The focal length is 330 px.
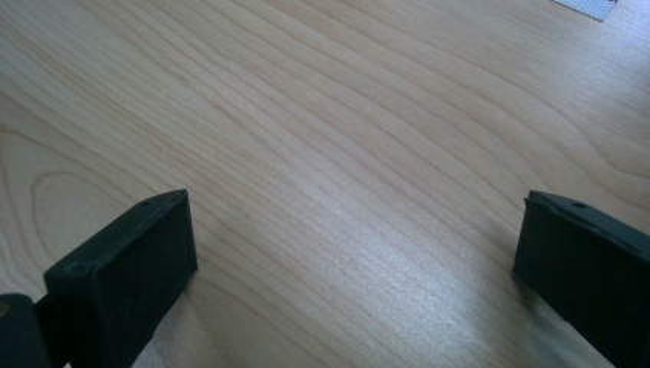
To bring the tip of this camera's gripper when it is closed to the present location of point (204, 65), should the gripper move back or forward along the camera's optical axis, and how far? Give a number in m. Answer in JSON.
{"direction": "forward", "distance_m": 0.019}

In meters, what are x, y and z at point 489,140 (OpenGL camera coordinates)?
(0.058, 0.015, -0.116)

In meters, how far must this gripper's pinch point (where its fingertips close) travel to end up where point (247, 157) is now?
0.04

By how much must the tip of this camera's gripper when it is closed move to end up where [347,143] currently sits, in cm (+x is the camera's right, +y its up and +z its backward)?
(-0.1, 2.1, -0.3)

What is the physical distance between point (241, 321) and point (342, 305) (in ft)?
0.09

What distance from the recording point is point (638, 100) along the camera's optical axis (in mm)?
123

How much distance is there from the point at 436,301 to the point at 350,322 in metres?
0.03

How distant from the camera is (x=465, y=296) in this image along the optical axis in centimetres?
9.4

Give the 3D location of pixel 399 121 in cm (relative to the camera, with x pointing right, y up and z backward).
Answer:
(2.7, 2.2, -12.0)

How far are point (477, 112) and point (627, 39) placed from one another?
7.9 centimetres

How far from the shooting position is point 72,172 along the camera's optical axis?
110mm

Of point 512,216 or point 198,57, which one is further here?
point 198,57

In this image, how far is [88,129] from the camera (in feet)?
0.39

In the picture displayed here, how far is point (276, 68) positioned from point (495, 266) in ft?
0.34

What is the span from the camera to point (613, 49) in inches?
5.32

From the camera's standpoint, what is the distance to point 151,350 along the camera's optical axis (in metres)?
0.09

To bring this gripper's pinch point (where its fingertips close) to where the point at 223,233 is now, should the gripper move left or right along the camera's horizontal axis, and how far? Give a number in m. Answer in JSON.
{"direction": "left", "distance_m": 0.040}

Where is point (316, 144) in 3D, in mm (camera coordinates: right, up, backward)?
(-3, 13, -116)

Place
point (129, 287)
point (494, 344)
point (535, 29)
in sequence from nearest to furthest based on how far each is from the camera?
point (129, 287) → point (494, 344) → point (535, 29)

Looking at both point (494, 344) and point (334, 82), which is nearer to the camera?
point (494, 344)

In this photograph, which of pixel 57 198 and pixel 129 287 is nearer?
pixel 129 287

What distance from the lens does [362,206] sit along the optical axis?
0.11m

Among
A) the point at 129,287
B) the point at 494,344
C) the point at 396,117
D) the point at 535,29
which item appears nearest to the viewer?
the point at 129,287

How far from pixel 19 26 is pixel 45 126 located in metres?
0.06

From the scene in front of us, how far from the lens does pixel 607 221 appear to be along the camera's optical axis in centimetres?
6.4

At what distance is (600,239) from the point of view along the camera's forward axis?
0.06 metres

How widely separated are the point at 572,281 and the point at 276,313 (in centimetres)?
7.1
